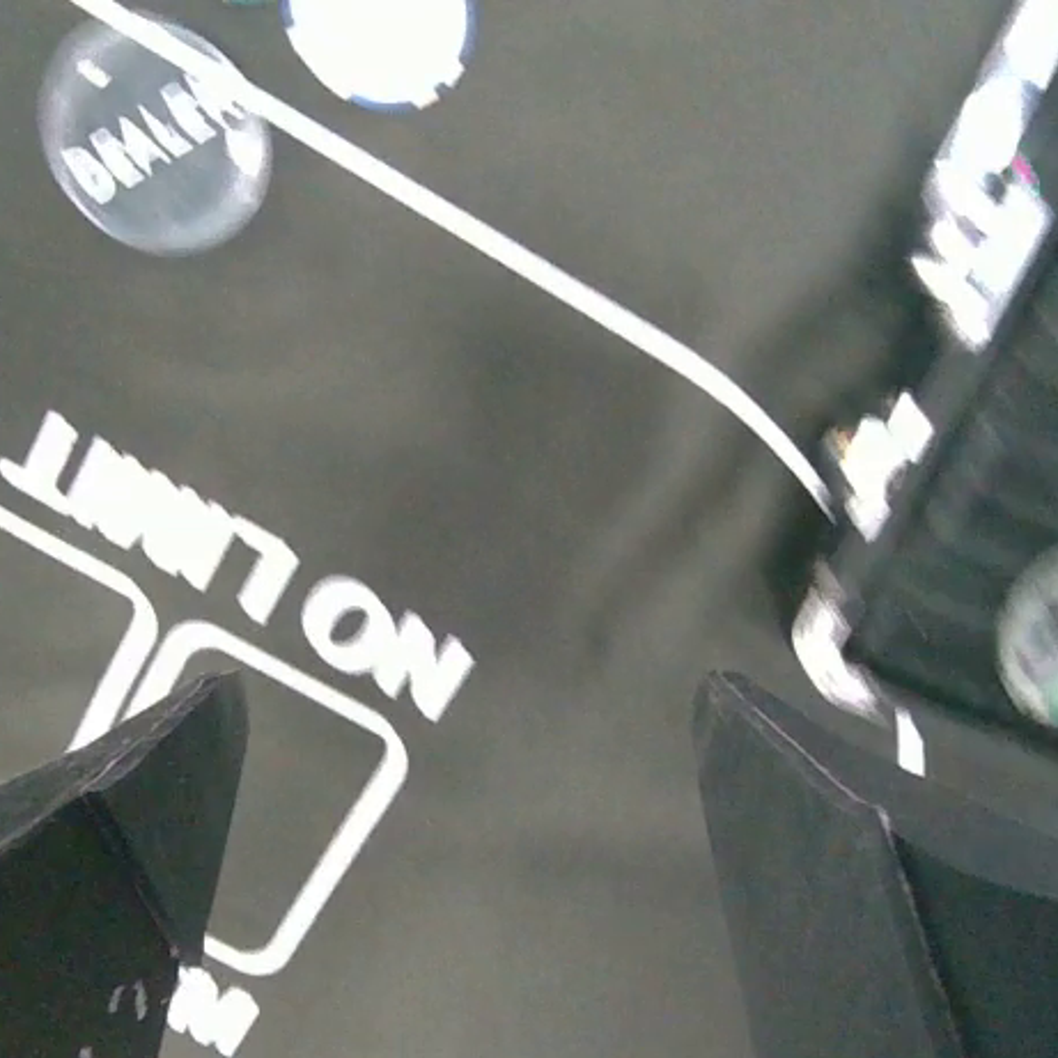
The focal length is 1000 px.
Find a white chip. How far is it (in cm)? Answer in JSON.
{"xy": [382, 69], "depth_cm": 23.0}
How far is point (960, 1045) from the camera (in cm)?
7.1
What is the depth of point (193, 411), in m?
0.254
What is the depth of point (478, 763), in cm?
27.9
